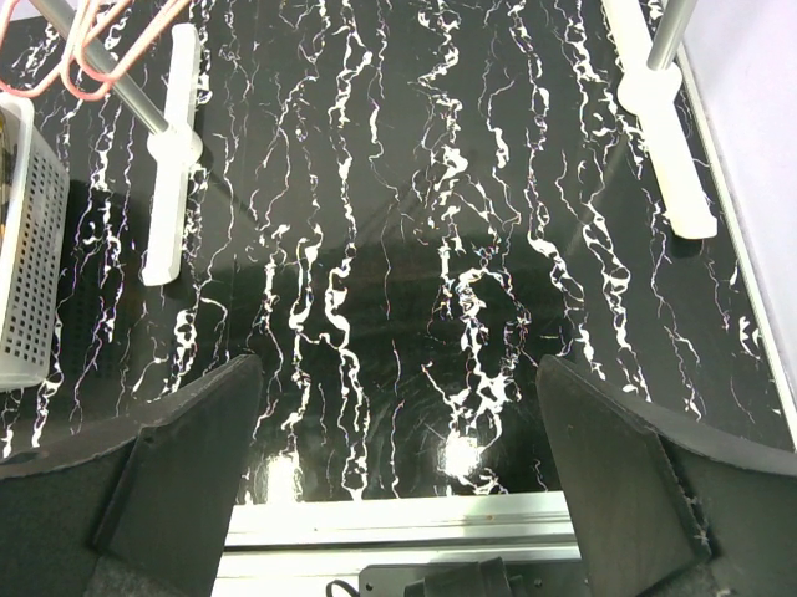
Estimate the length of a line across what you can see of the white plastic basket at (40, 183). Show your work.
Real size ≈ 28.3 cm
Opposite edges: (34, 126), (34, 384)
Size in the image = 384 − 126 = 258 px
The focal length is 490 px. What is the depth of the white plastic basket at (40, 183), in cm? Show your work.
Distance = focal length × real size / size in the image = 490 × 28.3 / 258 = 53.7 cm
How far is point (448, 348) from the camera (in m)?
0.475
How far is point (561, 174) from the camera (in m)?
0.517
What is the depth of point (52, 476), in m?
0.062
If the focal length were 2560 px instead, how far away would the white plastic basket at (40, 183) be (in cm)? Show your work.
Distance = focal length × real size / size in the image = 2560 × 28.3 / 258 = 280.8 cm
